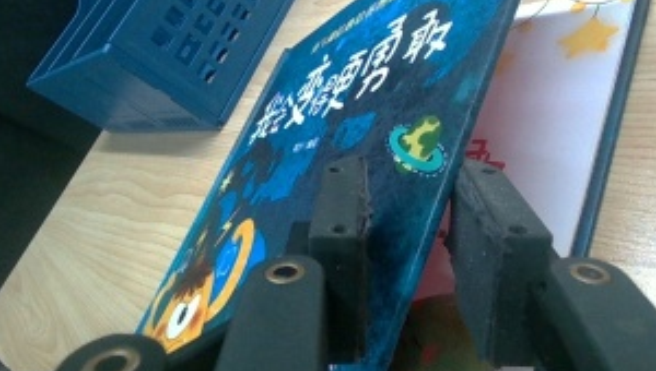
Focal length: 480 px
Q1. What is the depth value of the cover near (x=355, y=125), in centimeters?
A1. Around 16.8 centimeters

Q2. Could you estimate how far point (x=501, y=66) is from the camera, in centimeters?
A2. Around 18.5 centimeters

Q3. I want to know how far point (x=390, y=232) is from the camera. (Unit: centimeters)
A3. Around 9.7 centimeters

Q4. How far away does point (x=479, y=238) sit from the point where this was shot, in centimeters?
A4. Around 8.0 centimeters

